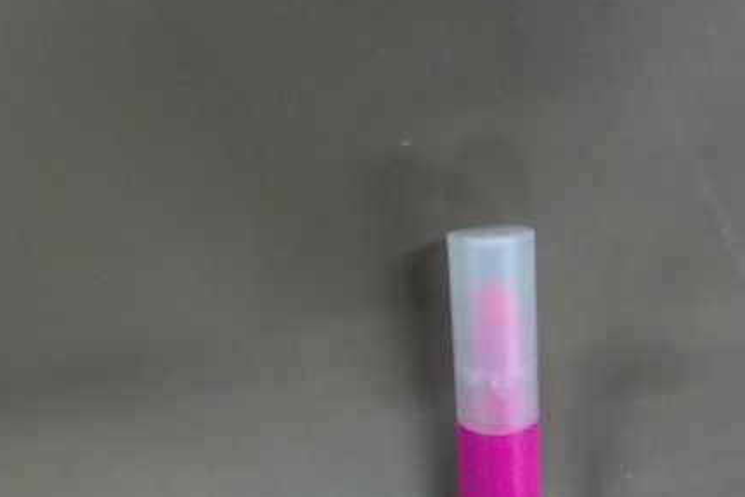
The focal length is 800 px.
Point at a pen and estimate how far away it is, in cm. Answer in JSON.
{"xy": [491, 257], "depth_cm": 14.5}
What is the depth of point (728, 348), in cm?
16.1
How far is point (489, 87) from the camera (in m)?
0.147
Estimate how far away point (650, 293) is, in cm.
15.8
